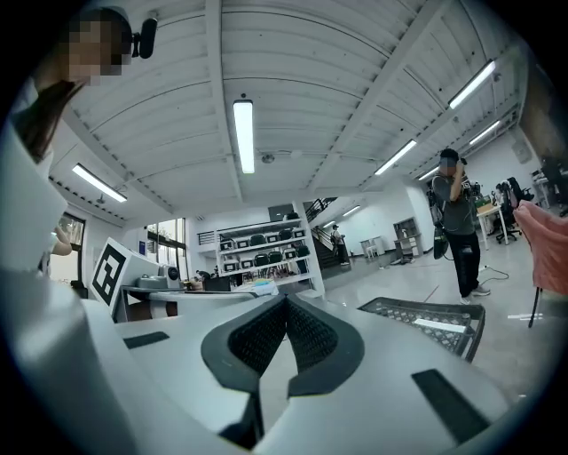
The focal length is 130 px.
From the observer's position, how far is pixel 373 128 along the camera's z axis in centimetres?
198.6

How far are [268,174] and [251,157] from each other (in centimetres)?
114.5

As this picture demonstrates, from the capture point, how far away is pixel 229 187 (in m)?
3.07

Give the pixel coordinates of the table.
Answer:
(435, 318)

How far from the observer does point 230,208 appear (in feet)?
11.33

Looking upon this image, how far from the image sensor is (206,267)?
7.90m

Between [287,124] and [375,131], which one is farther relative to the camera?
[375,131]

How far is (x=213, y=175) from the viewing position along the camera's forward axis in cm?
250.2

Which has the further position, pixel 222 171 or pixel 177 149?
pixel 222 171

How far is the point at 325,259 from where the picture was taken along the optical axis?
5.82 metres

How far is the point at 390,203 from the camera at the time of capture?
14.650 feet

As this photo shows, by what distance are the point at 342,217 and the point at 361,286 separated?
4.58 metres

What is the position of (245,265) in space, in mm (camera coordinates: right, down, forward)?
(-858, 793, 2686)

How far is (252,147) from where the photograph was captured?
1.67 m

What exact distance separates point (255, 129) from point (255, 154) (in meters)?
0.53

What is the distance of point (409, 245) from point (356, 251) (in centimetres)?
255.3

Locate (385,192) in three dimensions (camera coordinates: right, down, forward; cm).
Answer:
(398.5, -140.9, 457.1)

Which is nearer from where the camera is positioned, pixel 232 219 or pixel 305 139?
pixel 305 139
